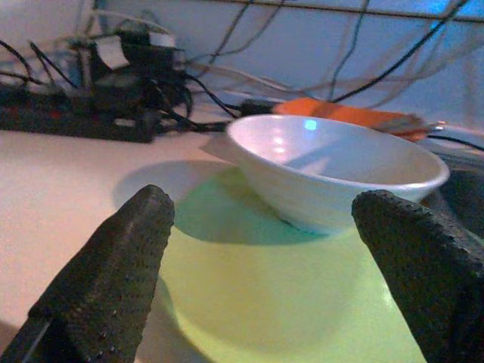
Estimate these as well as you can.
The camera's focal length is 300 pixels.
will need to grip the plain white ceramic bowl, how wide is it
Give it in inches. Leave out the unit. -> 4.7
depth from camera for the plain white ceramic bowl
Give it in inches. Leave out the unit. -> 11.2
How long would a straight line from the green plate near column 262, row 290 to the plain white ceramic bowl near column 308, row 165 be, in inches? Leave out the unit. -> 5.6
